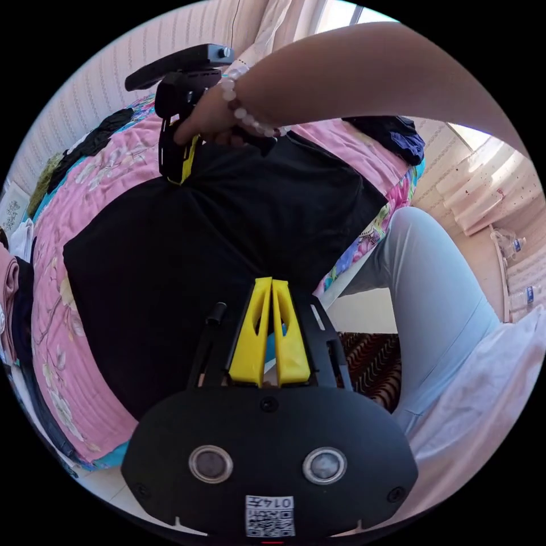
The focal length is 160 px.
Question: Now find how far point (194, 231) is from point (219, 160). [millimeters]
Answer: Roughly 126 mm in a straight line.

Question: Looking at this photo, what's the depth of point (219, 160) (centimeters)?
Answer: Point (219, 160) sits about 18.8 cm away.

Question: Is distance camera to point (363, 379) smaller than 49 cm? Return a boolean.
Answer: true

